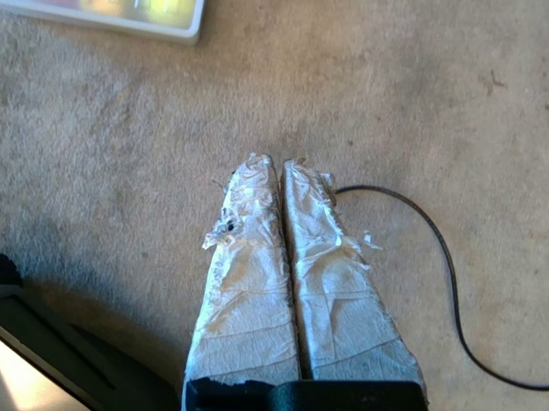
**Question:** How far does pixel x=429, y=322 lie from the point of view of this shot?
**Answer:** Roughly 597 millimetres.

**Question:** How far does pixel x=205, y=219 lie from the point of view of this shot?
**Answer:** Roughly 567 millimetres.

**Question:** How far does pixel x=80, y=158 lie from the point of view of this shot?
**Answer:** Roughly 553 millimetres.

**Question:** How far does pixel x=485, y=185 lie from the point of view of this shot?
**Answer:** Roughly 591 millimetres.

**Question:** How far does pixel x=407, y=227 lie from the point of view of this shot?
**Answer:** Roughly 586 millimetres.

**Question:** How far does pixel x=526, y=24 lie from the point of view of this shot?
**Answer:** Roughly 581 millimetres.

